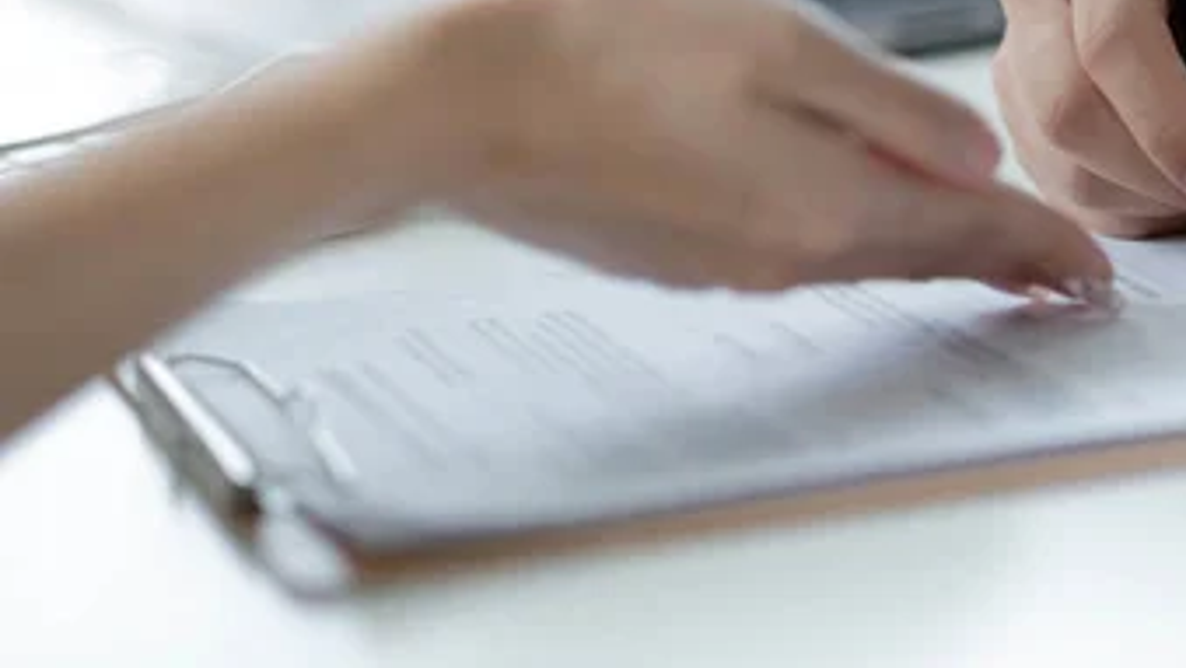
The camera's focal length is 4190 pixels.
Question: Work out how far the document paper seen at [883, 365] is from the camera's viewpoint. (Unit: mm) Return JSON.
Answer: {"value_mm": 765}

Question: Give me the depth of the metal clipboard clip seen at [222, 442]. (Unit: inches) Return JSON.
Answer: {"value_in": 29}

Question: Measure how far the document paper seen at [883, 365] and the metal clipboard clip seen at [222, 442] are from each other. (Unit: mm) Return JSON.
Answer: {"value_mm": 119}

